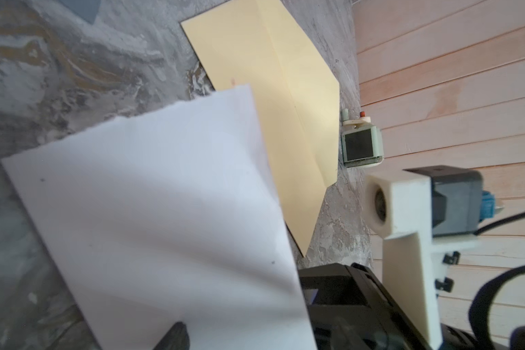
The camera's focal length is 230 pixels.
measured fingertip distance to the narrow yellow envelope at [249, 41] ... 19.8 cm
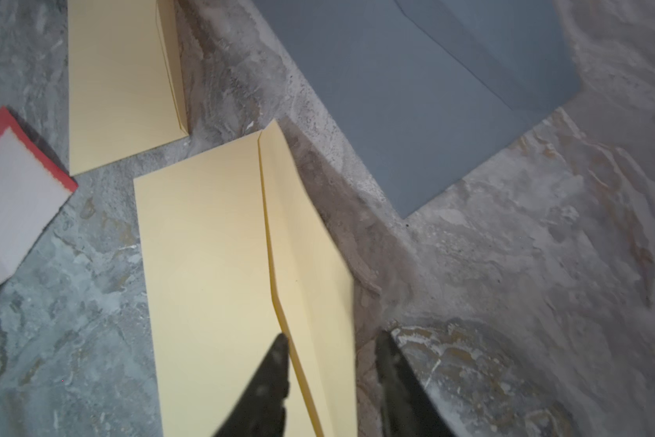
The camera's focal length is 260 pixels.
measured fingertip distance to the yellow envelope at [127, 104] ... 24.9 cm
